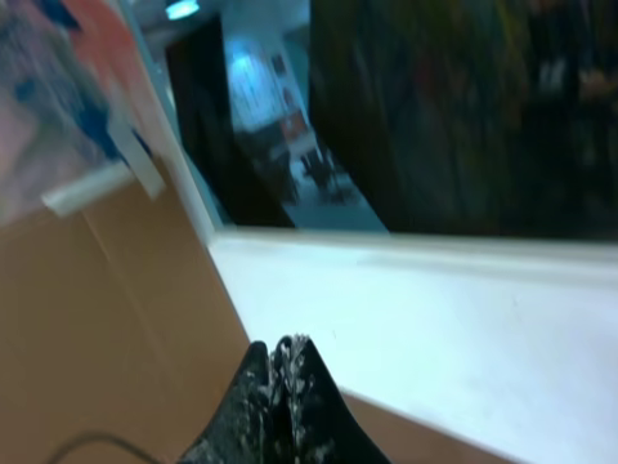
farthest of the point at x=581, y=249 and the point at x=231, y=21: The point at x=231, y=21
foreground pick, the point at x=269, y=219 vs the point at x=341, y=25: The point at x=341, y=25
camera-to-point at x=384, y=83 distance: 0.746 meters
